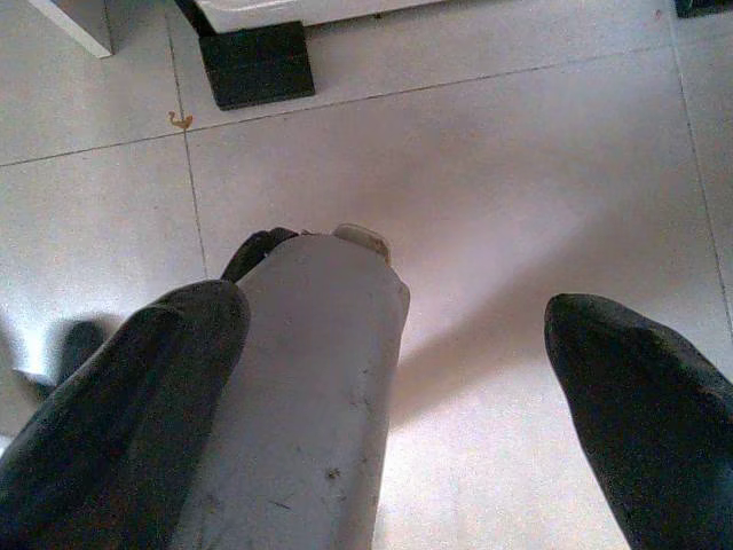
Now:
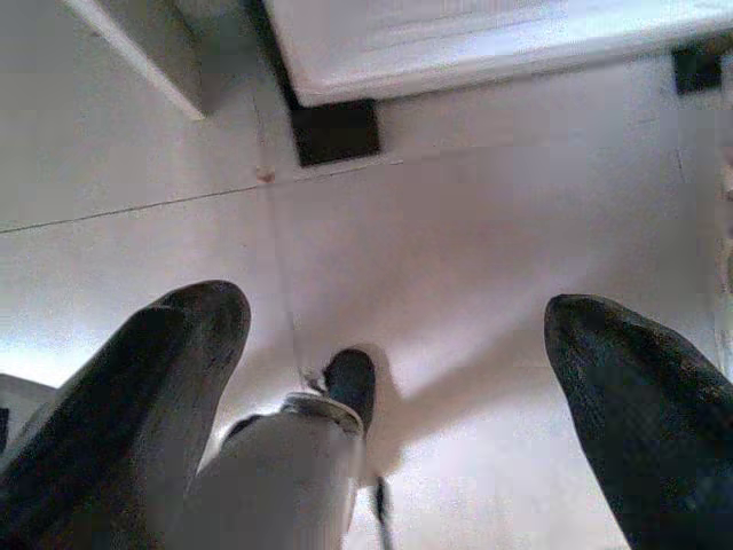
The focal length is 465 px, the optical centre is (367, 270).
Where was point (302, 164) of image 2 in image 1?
[221, 106]
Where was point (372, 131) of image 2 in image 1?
[304, 65]
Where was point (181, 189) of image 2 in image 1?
[84, 138]
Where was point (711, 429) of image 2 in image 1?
on the gripper
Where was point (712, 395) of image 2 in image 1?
on the gripper
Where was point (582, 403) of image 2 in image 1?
on the gripper
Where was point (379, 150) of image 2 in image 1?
[314, 89]
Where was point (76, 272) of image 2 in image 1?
out of view
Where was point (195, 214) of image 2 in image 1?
[100, 168]
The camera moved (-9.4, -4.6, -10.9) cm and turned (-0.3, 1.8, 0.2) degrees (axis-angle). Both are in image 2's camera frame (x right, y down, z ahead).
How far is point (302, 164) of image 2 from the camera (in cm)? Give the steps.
Same point in image 1: (221, 106)
Lens distortion: small
With the camera's turn undone = (221, 106) rotated by (0.3, -1.8, -0.2) degrees = (204, 102)
Disparity in x = 204 - 302 = -98 px
Pixels from centre = 204 - 367 = -163 px
Depth = (focal length * move right - pixels from centre * move ahead) / disparity = (465 * (-9.4) - (-163) * (-10.9)) / (-98) = (-4371 - 1776.7) / (-98) = -6147.7 / (-98) = 62.7 cm
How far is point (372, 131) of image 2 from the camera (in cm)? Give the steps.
Same point in image 1: (304, 65)
Lens distortion: small
With the camera's turn undone = (304, 65) rotated by (0.3, -1.8, -0.2) degrees = (288, 61)
Disparity in x = 288 - 372 = -84 px
Pixels from centre = 288 - 367 = -79 px
Depth = (focal length * move right - pixels from centre * move ahead) / disparity = (465 * (-9.4) - (-79) * (-10.9)) / (-84) = (-4371 - 861.1) / (-84) = -5232.1 / (-84) = 62.3 cm
